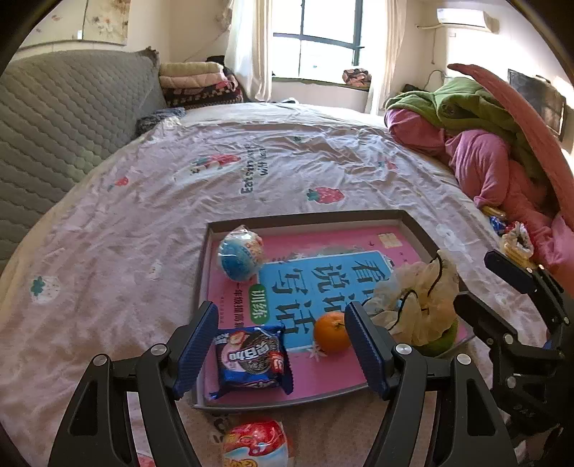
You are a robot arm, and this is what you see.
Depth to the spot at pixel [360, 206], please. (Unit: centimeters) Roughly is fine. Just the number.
39
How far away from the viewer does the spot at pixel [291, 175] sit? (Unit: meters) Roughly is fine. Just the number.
0.45
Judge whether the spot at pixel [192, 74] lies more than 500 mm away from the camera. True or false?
True.
